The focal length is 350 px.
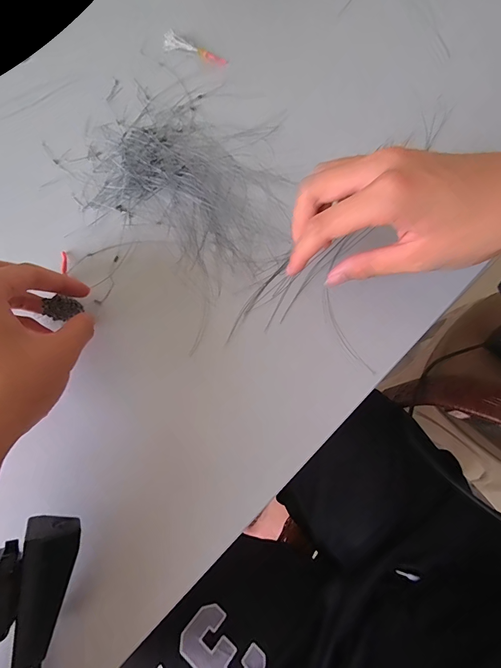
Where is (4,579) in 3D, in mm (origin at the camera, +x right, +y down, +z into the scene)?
(-130, 130, 187)

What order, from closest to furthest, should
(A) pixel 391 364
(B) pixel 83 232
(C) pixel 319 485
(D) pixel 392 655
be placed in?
(A) pixel 391 364 < (B) pixel 83 232 < (D) pixel 392 655 < (C) pixel 319 485

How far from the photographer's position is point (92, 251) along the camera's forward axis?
314mm

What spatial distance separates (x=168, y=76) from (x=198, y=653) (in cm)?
62.3

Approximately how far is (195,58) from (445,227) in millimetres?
354

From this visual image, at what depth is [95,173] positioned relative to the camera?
13.49 inches

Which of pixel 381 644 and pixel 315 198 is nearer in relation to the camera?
pixel 315 198

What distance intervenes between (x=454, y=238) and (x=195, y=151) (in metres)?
0.255

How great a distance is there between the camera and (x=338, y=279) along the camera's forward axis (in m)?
0.265

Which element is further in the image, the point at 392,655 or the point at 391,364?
the point at 392,655

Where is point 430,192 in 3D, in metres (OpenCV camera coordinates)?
(0.102, -0.081, 0.202)

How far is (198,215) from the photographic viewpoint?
32.6cm

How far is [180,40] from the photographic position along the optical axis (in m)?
0.401

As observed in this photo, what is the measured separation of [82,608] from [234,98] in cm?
46.5

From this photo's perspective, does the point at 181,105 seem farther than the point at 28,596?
Yes

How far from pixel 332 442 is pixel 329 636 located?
7.91 inches

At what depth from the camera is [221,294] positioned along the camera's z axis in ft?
0.985

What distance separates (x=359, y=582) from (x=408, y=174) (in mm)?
424

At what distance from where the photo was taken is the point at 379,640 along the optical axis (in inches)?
14.46

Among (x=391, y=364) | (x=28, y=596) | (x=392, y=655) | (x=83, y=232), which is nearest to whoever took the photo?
(x=28, y=596)

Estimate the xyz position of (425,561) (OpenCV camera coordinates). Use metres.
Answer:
(0.197, 0.256, 0.398)

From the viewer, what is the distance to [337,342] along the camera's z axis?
28.5 centimetres

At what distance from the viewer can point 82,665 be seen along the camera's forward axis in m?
0.217
